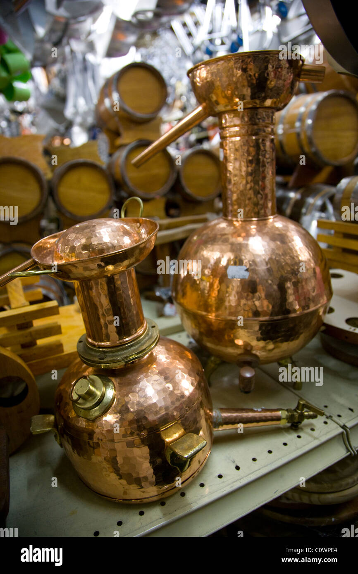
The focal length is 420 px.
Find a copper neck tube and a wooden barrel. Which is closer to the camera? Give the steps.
Copper neck tube: pixel (247, 163), depth ≈ 53.1 cm
Wooden barrel: pixel (131, 96), depth ≈ 99.3 cm
Comparison: 53.1 < 99.3
Answer: copper neck tube
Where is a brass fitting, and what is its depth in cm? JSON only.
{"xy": [300, 413], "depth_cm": 52.7}
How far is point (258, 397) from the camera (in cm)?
60.6
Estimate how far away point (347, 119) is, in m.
1.013
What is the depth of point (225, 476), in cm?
49.3
